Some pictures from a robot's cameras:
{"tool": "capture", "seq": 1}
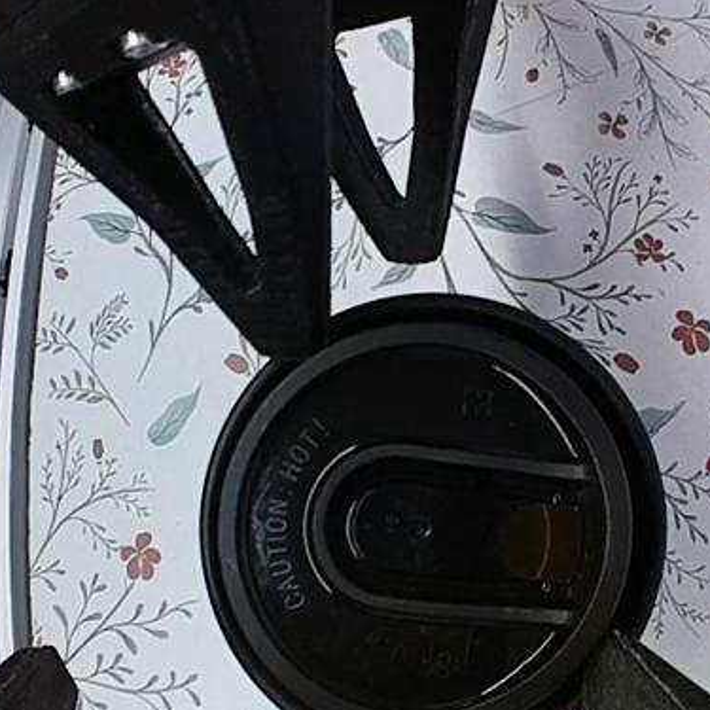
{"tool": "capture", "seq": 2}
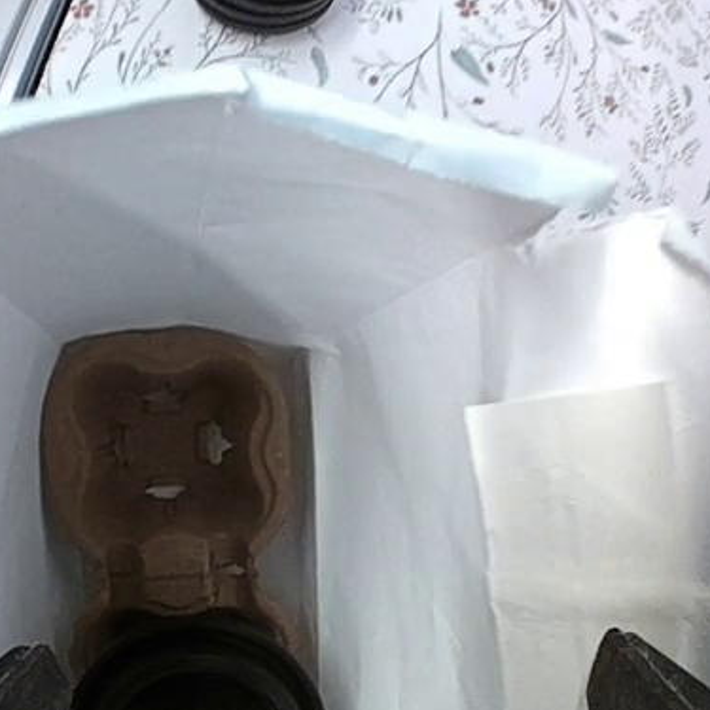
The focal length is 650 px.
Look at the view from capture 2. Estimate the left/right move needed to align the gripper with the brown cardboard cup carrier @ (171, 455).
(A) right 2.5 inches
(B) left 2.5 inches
B
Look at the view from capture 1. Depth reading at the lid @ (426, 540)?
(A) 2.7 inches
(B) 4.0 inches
B
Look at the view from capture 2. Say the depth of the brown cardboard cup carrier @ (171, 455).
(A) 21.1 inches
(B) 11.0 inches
B
